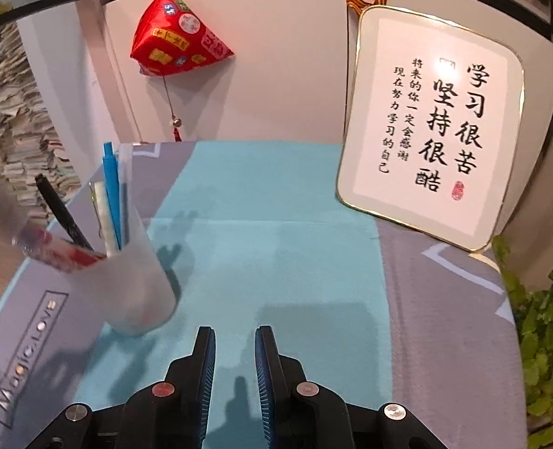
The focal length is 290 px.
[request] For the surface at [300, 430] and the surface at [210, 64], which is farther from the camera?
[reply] surface at [210, 64]
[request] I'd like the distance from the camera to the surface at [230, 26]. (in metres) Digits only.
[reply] 0.475
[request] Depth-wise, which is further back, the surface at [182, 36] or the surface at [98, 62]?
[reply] surface at [98, 62]
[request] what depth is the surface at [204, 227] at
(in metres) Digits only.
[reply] 0.302
